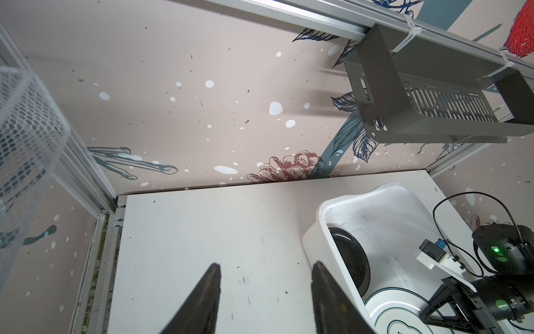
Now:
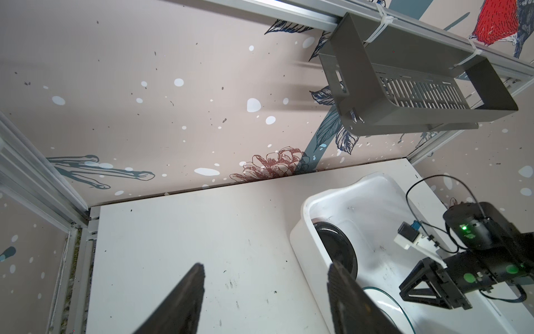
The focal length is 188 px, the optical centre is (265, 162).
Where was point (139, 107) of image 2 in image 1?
[171, 106]
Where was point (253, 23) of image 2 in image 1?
[283, 31]
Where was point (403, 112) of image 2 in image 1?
[428, 121]
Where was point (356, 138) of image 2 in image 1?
[374, 146]
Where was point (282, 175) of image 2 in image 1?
[297, 178]
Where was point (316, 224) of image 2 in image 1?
[330, 229]
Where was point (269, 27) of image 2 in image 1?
[297, 35]
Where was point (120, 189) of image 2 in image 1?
[145, 180]
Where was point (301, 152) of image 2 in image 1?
[317, 157]
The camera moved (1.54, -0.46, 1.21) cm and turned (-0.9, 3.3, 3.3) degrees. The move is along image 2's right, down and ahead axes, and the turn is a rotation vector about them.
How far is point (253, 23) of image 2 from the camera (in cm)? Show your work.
In image 1: (283, 31)
Lens distortion: small, but non-square pixels can throw off triangulation
Estimated depth ≈ 25.3 cm
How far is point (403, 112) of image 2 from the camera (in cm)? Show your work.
In image 1: (428, 121)
Lens distortion: small
With the camera's turn undone = (428, 121) rotated by (0.9, -3.3, -3.3) degrees = (408, 111)
Shift in x = 408 - 403 = 5 px, too small to triangulate
Estimated depth ≈ 20.9 cm
